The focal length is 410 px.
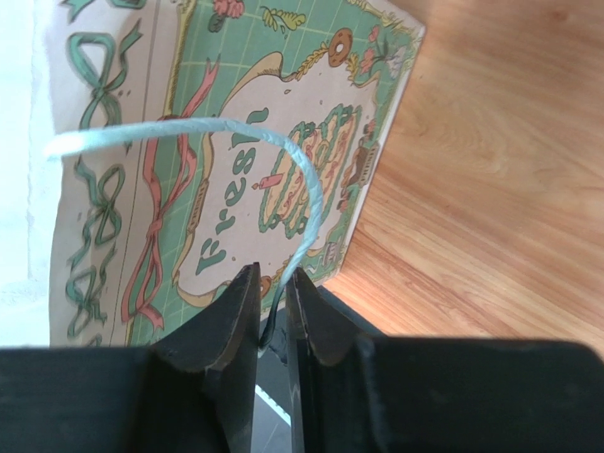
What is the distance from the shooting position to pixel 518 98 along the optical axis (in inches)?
10.86

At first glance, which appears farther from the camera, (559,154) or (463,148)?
(463,148)

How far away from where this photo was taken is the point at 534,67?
26.7cm

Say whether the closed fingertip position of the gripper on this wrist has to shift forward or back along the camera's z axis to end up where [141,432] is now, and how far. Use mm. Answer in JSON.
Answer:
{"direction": "back", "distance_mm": 115}

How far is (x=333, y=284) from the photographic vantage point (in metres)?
0.382

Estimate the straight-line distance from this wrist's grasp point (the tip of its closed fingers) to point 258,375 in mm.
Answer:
337

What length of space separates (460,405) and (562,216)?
29.2 centimetres

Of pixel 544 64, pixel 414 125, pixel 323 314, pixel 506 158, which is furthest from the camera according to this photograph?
pixel 414 125

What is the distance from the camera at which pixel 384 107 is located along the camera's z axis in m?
0.301

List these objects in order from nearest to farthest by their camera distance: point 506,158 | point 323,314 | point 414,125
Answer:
point 323,314
point 506,158
point 414,125

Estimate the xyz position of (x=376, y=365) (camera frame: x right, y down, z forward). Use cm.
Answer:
(0.6, 1.1, 3.4)

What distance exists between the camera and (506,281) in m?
0.303

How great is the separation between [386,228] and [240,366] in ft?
0.899

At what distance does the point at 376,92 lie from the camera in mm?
279

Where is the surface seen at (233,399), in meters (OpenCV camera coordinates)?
(-0.012, 0.031, 0.071)

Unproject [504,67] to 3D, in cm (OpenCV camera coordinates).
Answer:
(13.3, -10.5, 27.6)

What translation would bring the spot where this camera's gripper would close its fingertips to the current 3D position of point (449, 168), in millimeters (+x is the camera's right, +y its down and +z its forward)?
(120, -60, 158)

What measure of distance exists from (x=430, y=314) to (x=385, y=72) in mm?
192

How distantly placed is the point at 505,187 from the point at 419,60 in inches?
4.33

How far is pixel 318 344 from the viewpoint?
0.246ft

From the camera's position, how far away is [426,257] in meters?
0.330

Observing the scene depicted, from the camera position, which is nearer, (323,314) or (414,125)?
(323,314)

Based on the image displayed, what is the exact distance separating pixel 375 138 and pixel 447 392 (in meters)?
0.296

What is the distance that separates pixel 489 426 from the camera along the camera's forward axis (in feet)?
0.101

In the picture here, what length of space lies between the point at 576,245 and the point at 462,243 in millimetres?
70

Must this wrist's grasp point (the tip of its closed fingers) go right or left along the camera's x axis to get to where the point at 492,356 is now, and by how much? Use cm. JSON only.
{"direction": "right", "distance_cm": 2.7}
